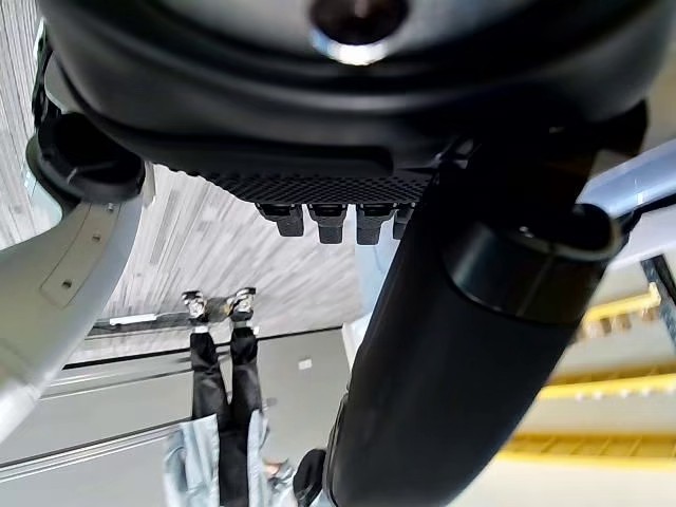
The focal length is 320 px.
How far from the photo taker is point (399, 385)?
68 millimetres

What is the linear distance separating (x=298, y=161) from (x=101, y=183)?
31.2cm

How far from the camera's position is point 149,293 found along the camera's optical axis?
1.490m

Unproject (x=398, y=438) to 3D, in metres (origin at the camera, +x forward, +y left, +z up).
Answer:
(0.074, -0.010, -0.040)

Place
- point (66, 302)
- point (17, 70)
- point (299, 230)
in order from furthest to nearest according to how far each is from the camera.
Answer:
1. point (17, 70)
2. point (66, 302)
3. point (299, 230)

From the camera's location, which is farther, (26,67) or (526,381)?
(26,67)

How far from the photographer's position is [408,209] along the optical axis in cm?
14.1

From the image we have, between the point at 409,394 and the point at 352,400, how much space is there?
0.020 meters

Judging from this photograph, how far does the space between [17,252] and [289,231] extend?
0.804 feet

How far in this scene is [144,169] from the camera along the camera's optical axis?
31.5 centimetres

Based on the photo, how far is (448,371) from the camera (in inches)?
2.45

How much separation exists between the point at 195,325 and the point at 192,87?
1839 millimetres

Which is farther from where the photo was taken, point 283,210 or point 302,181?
point 283,210

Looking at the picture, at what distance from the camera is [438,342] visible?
6.1 cm

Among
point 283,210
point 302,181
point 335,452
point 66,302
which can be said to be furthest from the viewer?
point 66,302

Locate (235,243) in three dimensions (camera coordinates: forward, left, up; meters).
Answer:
(1.191, 0.441, 0.081)

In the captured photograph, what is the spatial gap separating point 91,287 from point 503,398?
12.51 inches

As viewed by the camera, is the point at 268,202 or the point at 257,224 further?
the point at 257,224

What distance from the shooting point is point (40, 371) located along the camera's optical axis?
22.8cm

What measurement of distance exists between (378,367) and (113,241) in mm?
311

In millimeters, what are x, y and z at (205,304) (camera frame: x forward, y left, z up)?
(1812, 838, -223)

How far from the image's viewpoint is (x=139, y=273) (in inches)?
50.30

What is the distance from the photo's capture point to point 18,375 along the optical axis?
0.706 feet
